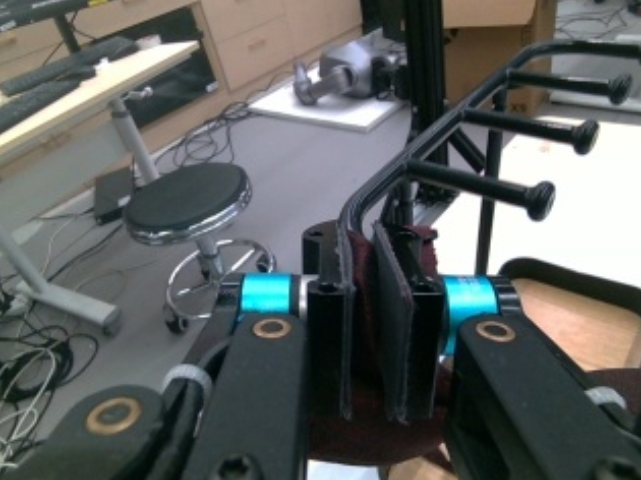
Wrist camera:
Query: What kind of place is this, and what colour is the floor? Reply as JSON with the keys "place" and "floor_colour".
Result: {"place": "lab or workshop", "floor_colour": "grey"}
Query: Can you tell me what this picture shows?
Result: A black gripper with bright blue parts is in front of a black metal rack with pegs, in a room with a round stool, a desk, cardboard packaging and many loose cables.
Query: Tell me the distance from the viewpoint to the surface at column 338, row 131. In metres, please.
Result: 2.15m
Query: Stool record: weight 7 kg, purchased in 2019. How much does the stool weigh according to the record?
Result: The stool weighs 7 kg.
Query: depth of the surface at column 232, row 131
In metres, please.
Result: 2.42m
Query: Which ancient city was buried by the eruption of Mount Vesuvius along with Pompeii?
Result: Herculaneum was buried along with Pompeii in AD 79.
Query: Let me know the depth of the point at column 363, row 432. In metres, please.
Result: 0.09m
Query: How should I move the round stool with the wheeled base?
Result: Roll it slowly, avoiding the cables
